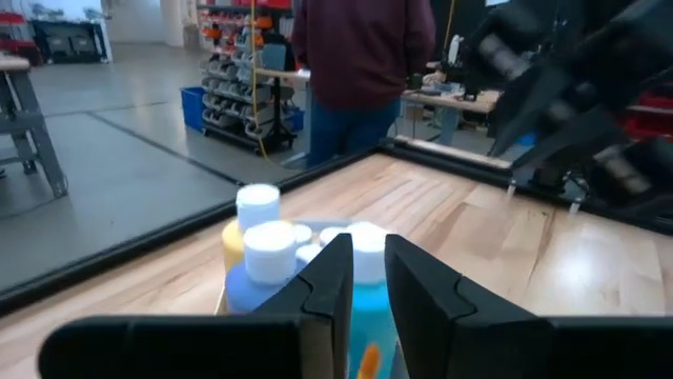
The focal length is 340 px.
Question: What's the move from fingertips to the blue bottle located at <260, 275>, per gripper axis? Give it in mm. Leave out the unit. Positive means left and up and forward.
Answer: [+50, -42, +50]

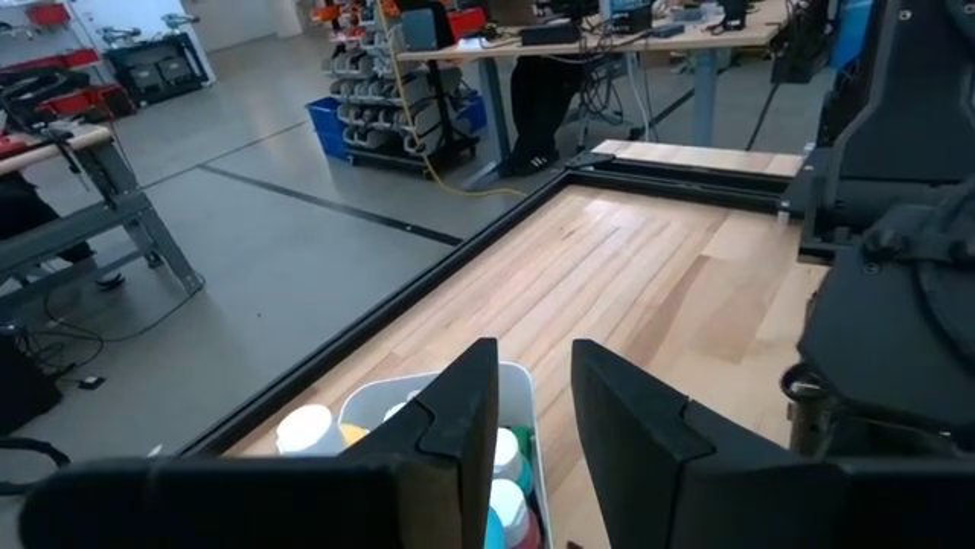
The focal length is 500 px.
Question: What's the move from fingertips to the white plastic tub located at <367, 404>, per gripper axis? Give it in mm. Leave out the unit. Use signs: + is left and up and forward.
Answer: [+103, -158, +217]

